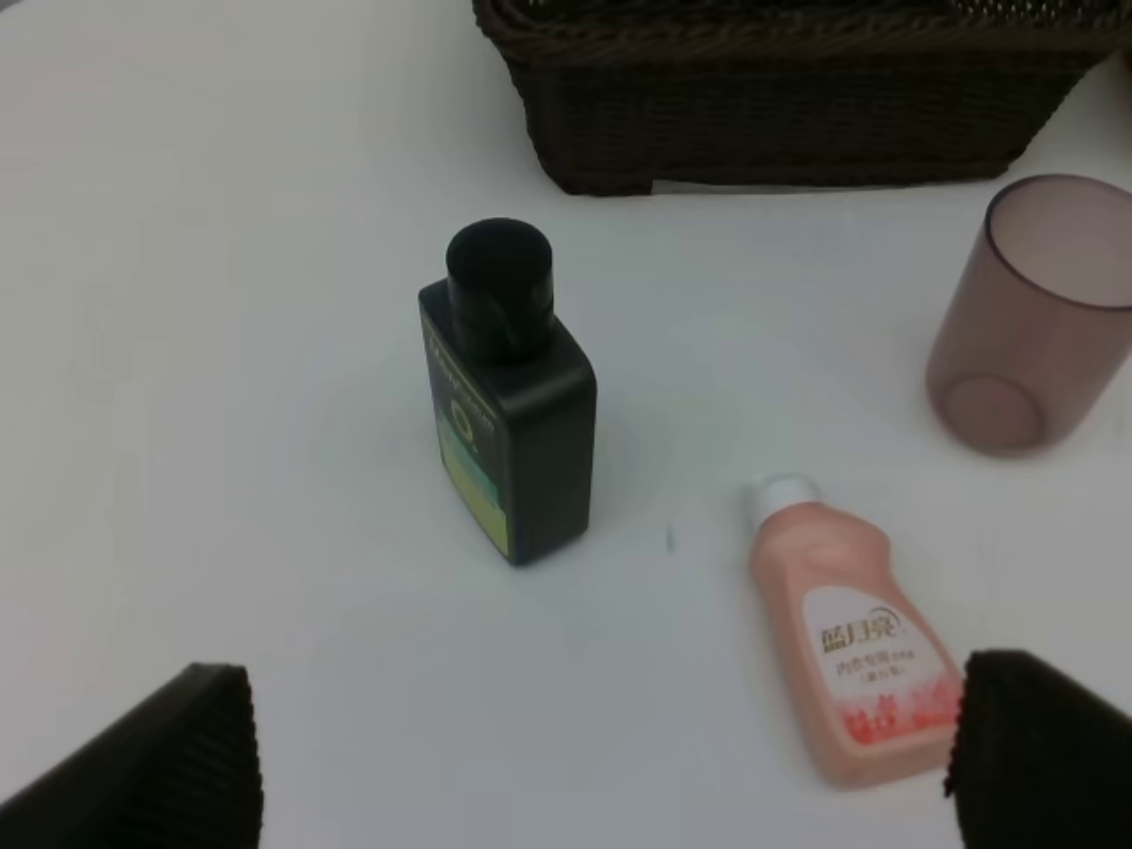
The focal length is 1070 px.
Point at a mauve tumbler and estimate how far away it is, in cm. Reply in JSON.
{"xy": [1033, 310], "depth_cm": 37.9}
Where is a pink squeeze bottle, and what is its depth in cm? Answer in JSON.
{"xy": [848, 648], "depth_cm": 37.0}
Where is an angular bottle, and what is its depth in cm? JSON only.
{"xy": [510, 414], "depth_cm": 34.0}
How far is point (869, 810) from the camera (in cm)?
37.1
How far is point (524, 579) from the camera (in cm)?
42.1
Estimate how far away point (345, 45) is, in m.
0.620
